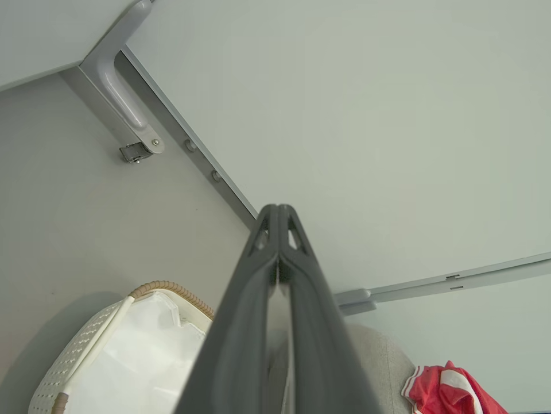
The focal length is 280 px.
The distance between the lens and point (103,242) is 493 mm.
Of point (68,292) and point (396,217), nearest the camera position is point (68,292).
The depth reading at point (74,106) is 518 mm.
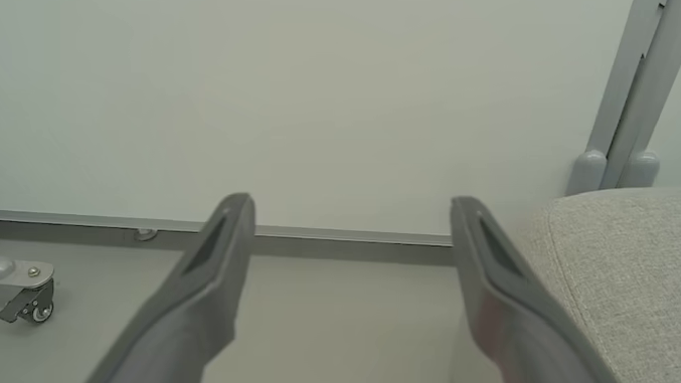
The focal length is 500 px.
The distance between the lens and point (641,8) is 547 mm.
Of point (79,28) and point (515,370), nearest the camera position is point (515,370).
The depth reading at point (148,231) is 837 mm.
